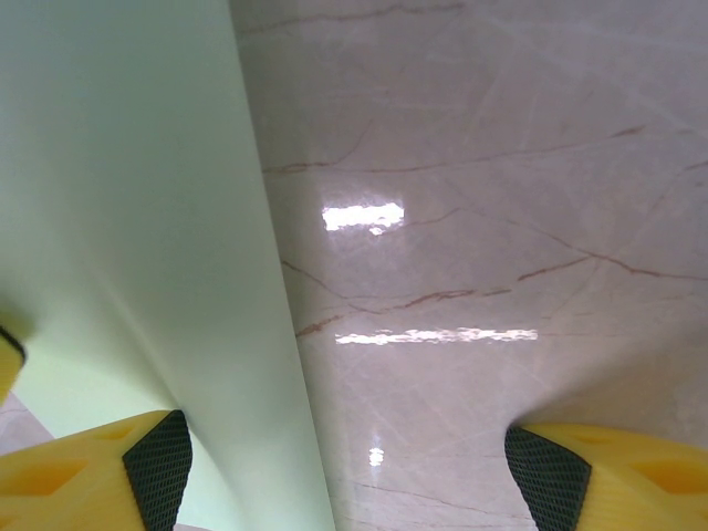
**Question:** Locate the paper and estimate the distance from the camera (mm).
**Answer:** (122, 199), 64 mm

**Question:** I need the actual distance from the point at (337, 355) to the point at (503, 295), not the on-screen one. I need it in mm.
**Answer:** Just about 32 mm.

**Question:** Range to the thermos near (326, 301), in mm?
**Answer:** I can't find the thermos in this picture.

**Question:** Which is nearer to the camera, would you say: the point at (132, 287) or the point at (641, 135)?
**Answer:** That's the point at (641, 135).

